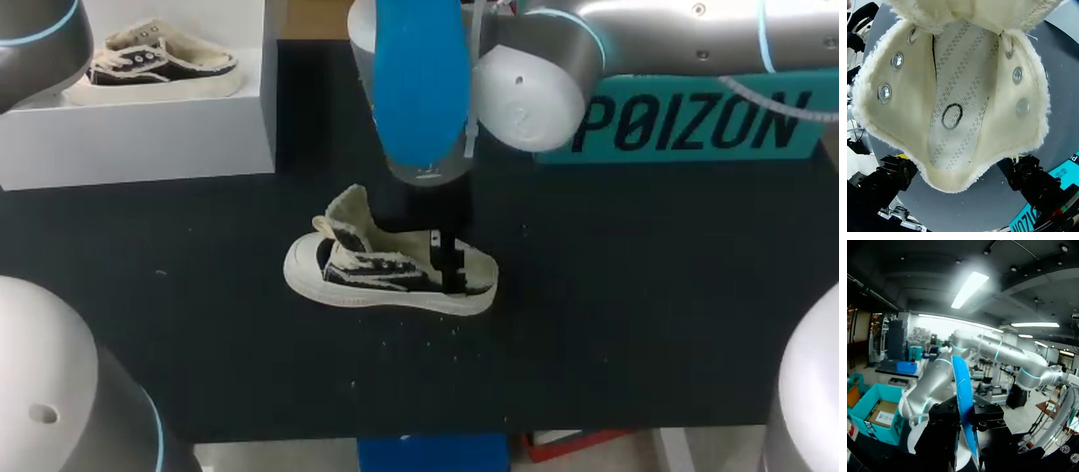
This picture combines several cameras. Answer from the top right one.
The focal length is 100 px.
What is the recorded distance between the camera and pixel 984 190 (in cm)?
16.6

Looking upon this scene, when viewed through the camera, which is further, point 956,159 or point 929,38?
point 956,159

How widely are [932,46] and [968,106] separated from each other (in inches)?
3.44

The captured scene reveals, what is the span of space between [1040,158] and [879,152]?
317 millimetres

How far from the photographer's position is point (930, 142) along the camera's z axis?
12.7cm

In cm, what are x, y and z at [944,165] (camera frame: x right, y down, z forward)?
(-2.7, 7.1, 13.4)

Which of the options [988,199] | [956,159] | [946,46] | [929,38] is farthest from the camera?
[988,199]

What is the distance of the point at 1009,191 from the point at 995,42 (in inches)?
11.15

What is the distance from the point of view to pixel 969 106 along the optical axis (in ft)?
0.402

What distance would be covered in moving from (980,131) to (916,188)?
6.90 inches

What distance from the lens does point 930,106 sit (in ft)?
0.370

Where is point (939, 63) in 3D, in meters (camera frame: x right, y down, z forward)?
(-0.028, -0.065, 0.113)

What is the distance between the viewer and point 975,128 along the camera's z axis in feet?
0.417

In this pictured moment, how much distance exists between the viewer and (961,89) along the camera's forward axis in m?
0.120

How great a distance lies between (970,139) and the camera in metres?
0.129

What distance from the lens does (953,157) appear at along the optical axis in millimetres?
133

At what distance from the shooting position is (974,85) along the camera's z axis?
119 mm

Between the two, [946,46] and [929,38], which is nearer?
[929,38]

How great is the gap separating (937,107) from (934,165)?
83mm

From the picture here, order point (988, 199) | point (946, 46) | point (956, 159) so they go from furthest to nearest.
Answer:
point (988, 199) > point (956, 159) > point (946, 46)

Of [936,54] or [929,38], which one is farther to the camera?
[936,54]

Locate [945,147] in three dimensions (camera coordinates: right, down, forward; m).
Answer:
(-0.022, 0.041, 0.130)

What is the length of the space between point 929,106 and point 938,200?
0.667 ft
